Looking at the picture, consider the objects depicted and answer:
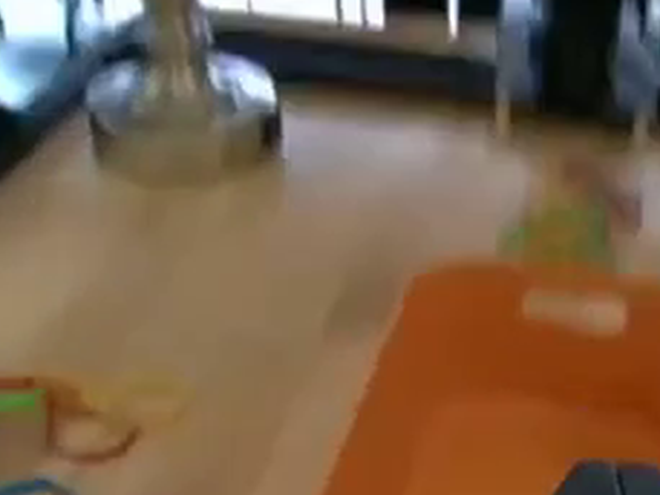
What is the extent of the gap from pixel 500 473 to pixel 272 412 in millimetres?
113

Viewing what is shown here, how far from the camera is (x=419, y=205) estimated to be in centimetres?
60.8

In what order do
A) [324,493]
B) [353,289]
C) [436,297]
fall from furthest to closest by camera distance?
1. [353,289]
2. [436,297]
3. [324,493]

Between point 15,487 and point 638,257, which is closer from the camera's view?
point 15,487

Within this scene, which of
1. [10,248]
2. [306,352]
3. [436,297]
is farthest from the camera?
[10,248]

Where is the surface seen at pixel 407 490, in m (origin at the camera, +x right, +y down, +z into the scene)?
(0.033, 0.104, 0.391)

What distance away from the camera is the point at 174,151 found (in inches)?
25.03

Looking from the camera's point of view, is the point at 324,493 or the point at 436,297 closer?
the point at 324,493

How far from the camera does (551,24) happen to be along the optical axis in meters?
0.684

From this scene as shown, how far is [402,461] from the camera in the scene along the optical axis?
0.385 meters

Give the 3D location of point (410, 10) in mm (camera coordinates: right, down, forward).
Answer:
(95, -264, 1076)

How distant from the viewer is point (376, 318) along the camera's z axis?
1.665 feet

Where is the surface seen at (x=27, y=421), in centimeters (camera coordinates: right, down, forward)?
(-13.4, 8.0, 44.8)

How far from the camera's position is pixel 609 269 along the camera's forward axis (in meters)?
0.539

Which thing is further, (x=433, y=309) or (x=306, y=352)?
(x=306, y=352)

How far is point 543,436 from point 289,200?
0.860 ft

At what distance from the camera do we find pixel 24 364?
485mm

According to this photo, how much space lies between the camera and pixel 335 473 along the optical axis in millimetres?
307

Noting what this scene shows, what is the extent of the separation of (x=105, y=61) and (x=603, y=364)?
0.494 metres

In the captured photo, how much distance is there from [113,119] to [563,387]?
362 millimetres

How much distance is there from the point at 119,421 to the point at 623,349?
0.234 meters

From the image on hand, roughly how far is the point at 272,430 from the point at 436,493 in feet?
0.284

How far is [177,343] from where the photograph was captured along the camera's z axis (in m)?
0.495
